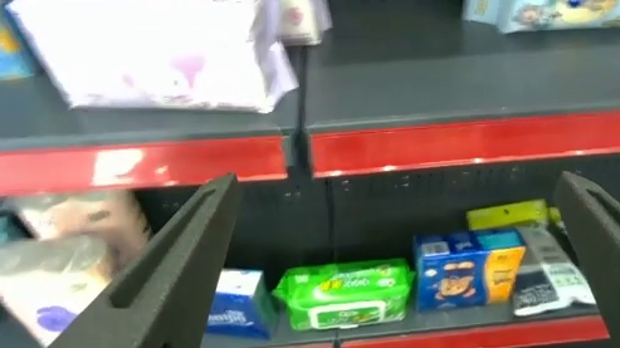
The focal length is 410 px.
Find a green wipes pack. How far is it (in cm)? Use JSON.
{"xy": [345, 294], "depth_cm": 62.1}
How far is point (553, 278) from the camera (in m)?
0.69
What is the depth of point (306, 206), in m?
0.83
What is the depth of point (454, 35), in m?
0.52
